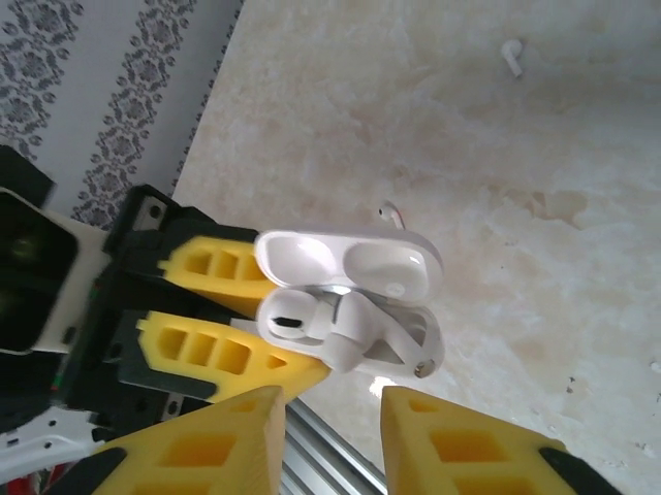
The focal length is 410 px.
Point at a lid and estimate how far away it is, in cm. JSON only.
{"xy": [396, 265], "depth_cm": 11.4}
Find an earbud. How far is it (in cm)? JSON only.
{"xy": [512, 46], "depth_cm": 34.6}
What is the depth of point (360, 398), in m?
0.396
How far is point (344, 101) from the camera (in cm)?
45.9
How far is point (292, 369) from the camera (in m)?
0.132
